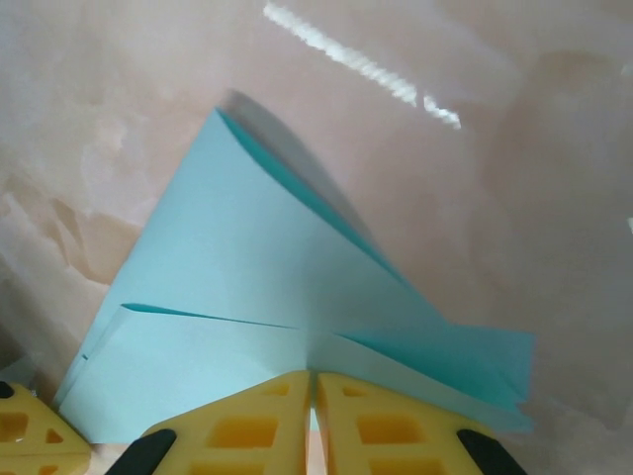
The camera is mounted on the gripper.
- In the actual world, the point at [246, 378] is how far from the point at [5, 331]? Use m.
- Around 0.116 metres, point to point.
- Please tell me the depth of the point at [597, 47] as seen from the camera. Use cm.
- The camera is 5.0 centimetres from the point at [597, 47].
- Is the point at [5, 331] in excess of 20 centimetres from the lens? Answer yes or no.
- no
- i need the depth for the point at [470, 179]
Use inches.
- That's 2.4 inches.
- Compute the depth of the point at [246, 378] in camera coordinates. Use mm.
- About 99 millimetres from the camera.
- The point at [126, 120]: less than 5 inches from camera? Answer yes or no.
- yes
